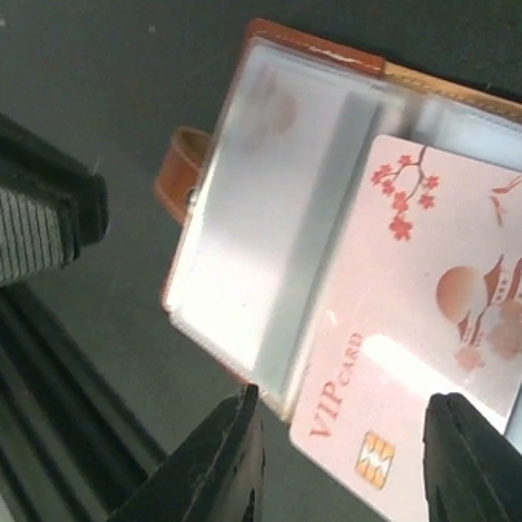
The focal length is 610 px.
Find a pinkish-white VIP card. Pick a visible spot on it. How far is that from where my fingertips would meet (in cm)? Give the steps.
Where the fingertips would meet: at (343, 425), depth ≈ 9.6 cm
Pinkish-white VIP card: at (433, 301), depth ≈ 13.7 cm
Forward = object depth − fingertip depth = 13.7 − 9.6 = 4.1 cm
Right of the fingertips ≈ 2.2 cm
Down from the fingertips ≈ -1.4 cm
Total distance = √(forward² + right² + down²) = √(4.1² + 2.2² + (-1.4)²) = 4.9 cm
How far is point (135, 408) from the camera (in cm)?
23.0
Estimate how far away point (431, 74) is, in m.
0.15
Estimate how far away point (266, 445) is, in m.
0.18
